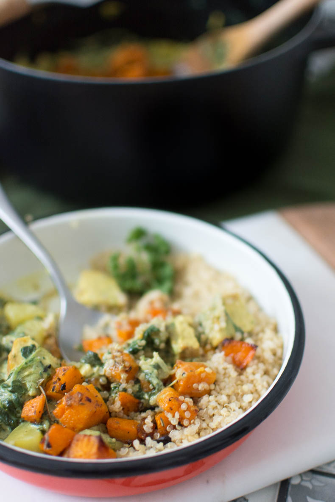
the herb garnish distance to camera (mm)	531
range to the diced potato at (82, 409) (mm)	393
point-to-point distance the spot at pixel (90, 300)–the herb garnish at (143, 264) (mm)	52
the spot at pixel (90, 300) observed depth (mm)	497
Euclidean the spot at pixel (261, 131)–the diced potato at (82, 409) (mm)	279
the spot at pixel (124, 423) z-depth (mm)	401
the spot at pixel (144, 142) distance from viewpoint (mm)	557
